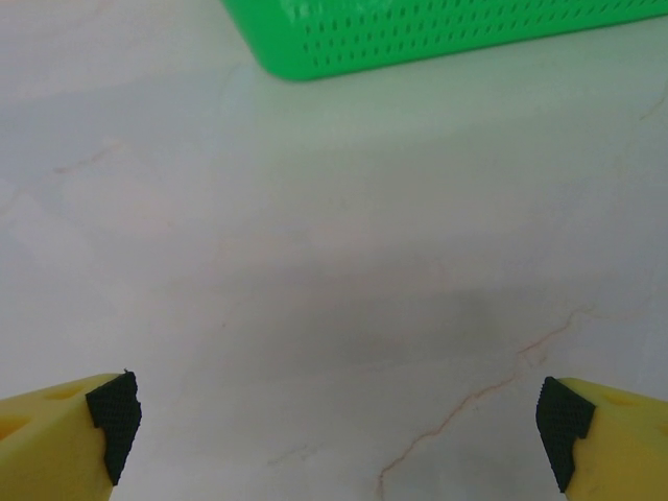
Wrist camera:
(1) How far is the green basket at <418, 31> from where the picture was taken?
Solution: approximately 233 millimetres
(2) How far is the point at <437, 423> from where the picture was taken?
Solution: approximately 155 millimetres
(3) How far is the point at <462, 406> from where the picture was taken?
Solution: approximately 157 millimetres
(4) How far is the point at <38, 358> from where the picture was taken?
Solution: approximately 191 millimetres
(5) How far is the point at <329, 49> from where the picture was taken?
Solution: approximately 238 millimetres
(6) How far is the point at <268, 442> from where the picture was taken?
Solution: approximately 160 millimetres
